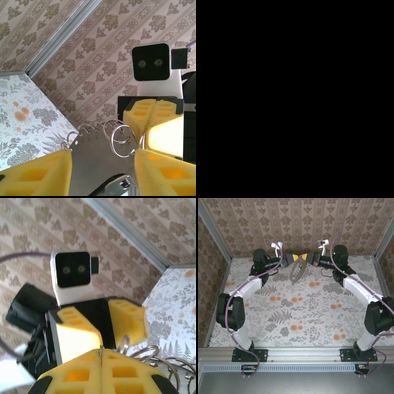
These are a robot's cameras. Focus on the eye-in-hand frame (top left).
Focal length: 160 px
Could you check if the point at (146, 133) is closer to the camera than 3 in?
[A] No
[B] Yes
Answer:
[A] No
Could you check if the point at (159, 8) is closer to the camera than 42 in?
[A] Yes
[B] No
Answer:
[A] Yes
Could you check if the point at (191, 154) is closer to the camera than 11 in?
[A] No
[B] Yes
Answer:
[B] Yes
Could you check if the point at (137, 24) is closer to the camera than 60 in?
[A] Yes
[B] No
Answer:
[A] Yes
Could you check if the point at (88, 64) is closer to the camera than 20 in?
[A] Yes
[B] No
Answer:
[B] No
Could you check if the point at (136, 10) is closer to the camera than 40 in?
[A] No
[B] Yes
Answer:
[B] Yes
